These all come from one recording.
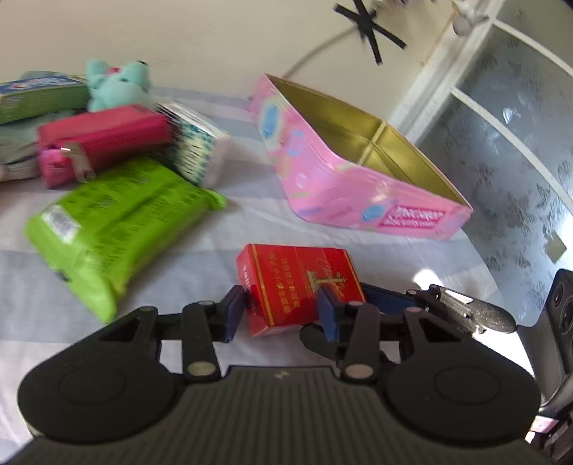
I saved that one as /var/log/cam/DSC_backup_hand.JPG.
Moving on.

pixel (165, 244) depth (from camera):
160 millimeters.
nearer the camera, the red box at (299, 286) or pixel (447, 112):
The red box at (299, 286).
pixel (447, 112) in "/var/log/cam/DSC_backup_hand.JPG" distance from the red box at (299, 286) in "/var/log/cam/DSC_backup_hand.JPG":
703 millimeters.
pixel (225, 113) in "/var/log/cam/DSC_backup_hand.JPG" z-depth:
368 millimeters.
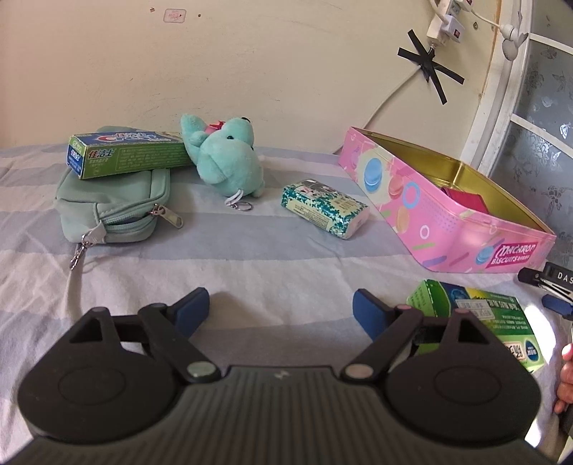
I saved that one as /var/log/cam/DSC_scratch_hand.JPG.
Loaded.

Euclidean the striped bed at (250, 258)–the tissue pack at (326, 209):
84 millimeters.
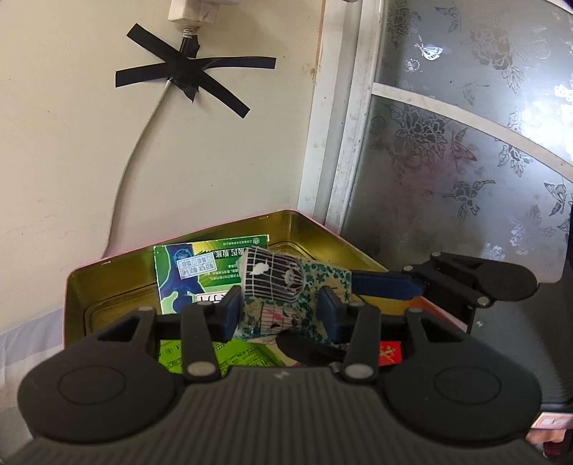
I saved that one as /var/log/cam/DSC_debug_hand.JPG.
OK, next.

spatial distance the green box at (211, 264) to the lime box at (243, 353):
99 millimeters.
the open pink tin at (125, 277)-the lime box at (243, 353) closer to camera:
The lime box.
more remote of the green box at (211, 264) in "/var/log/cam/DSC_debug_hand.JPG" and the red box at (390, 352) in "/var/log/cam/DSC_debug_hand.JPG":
The green box.
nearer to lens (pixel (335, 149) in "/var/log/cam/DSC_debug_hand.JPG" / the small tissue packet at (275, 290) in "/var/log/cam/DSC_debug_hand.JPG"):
The small tissue packet at (275, 290) in "/var/log/cam/DSC_debug_hand.JPG".
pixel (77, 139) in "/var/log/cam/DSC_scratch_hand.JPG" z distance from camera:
173 millimeters.
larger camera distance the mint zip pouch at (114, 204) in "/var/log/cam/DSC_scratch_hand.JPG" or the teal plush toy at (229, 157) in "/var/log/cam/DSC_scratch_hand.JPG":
The teal plush toy.
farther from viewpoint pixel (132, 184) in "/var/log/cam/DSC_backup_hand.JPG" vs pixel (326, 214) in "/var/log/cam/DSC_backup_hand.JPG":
Pixel (326, 214) in "/var/log/cam/DSC_backup_hand.JPG".
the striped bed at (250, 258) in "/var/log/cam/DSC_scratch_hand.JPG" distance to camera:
198 millimeters.
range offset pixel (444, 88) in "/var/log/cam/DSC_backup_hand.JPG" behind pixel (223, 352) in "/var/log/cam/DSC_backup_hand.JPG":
406 millimeters.
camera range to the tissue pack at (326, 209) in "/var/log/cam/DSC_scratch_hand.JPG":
238 millimeters.
